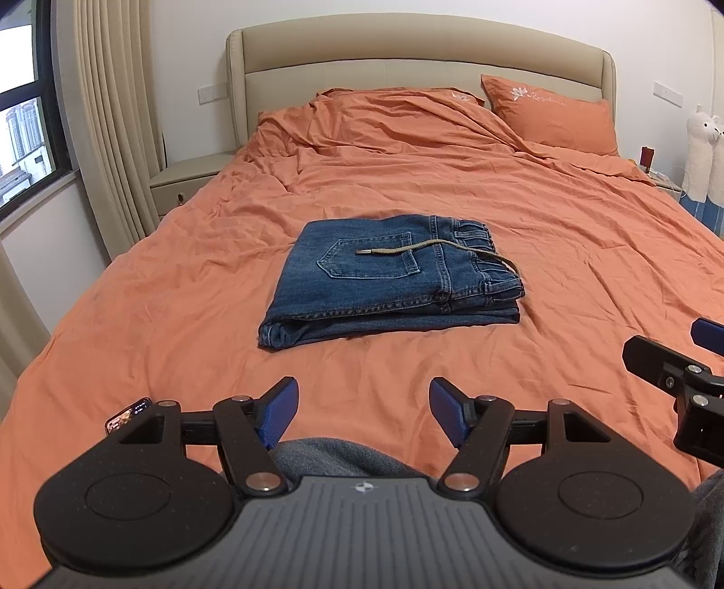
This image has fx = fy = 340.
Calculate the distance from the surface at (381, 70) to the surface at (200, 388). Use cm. Approx. 151.2 centimeters
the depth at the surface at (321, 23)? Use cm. Approx. 115.1 centimeters
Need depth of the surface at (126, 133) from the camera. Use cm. Approx. 109.7 centimeters
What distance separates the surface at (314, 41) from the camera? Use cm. Approx. 120.4 centimeters
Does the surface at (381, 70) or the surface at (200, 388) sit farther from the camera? The surface at (381, 70)
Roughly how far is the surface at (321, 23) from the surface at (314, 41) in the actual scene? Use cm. Approx. 10.3 centimeters
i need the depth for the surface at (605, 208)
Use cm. Approx. 71.5 centimeters
